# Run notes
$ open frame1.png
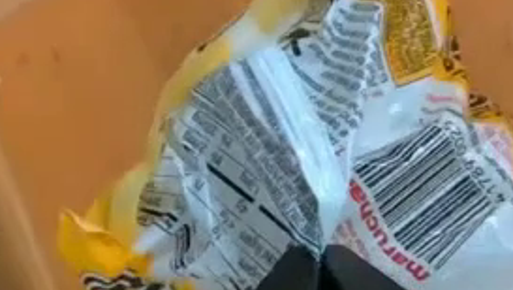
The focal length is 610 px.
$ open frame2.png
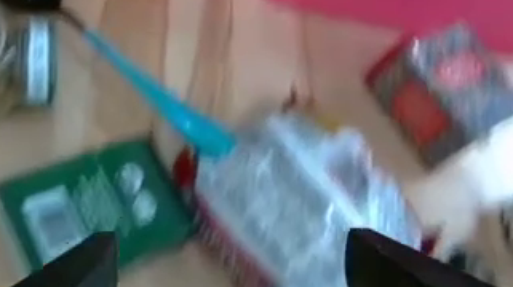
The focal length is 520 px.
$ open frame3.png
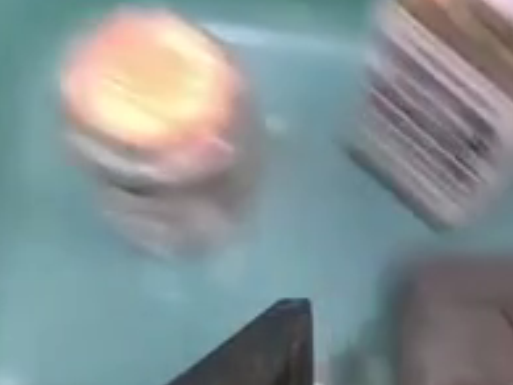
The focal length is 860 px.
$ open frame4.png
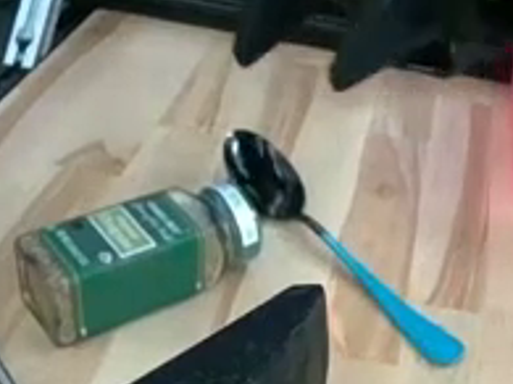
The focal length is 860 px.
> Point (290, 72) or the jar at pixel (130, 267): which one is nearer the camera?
The jar at pixel (130, 267)
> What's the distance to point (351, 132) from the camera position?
Approx. 59.2cm
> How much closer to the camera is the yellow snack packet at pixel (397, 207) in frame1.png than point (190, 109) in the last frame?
48.6cm
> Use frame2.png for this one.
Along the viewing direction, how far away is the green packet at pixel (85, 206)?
Approx. 22.7cm
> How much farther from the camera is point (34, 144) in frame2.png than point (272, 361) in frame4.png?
17.7cm
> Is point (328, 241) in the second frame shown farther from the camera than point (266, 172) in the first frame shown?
Yep
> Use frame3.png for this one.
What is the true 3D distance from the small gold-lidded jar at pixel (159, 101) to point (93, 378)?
Approx. 7.9cm
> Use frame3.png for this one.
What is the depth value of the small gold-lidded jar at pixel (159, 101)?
Approx. 17.3cm
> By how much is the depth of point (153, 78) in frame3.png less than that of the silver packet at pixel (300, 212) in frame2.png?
8.7cm
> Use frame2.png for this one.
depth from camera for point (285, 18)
Approx. 37.6cm
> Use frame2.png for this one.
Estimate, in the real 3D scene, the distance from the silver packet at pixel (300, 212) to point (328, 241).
Approx. 1.9cm
